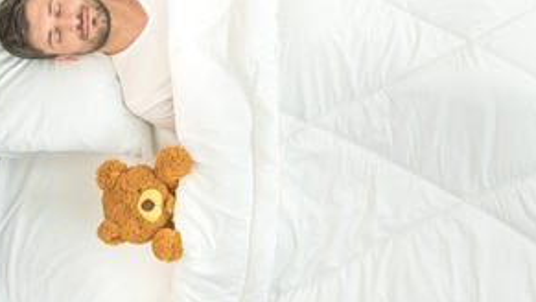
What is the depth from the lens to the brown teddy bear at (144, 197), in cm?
129.9
